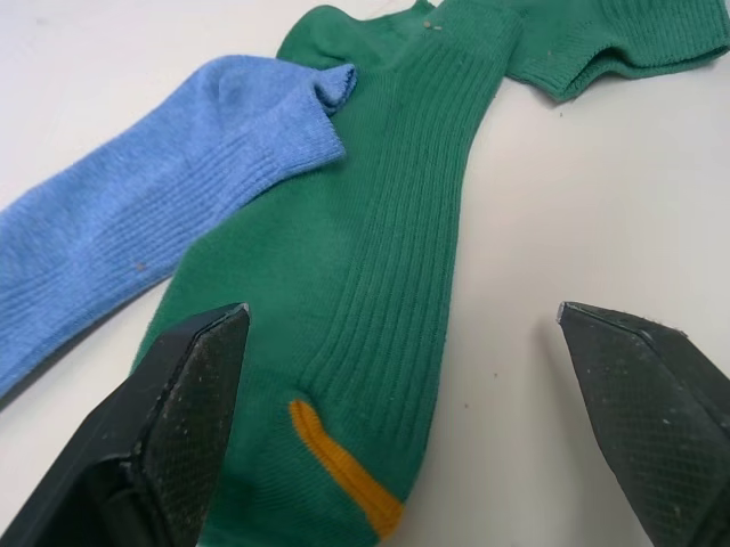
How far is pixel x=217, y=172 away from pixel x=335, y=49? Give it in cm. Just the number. 7.4
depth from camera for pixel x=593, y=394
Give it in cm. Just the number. 8.7
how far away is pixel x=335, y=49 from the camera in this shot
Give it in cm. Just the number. 18.1
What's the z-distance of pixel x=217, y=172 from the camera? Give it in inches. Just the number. 5.9
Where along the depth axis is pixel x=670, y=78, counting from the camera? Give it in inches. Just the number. 6.1
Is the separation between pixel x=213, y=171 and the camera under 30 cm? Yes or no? Yes.
